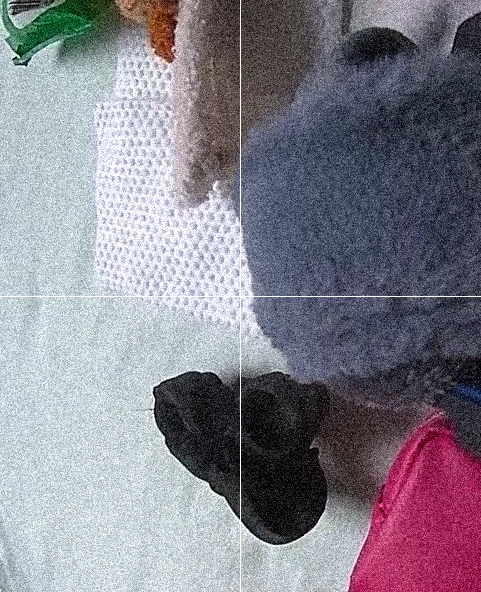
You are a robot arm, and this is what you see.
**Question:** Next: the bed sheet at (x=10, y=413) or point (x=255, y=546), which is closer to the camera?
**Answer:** point (x=255, y=546)

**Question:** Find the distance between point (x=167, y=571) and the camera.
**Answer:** 25.1 centimetres

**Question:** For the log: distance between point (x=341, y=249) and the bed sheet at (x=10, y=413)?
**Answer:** 28.2 centimetres

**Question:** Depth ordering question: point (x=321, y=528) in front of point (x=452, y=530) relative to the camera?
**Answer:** no

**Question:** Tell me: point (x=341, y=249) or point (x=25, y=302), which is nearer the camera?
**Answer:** point (x=341, y=249)

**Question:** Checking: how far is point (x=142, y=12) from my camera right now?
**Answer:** 13.3 centimetres

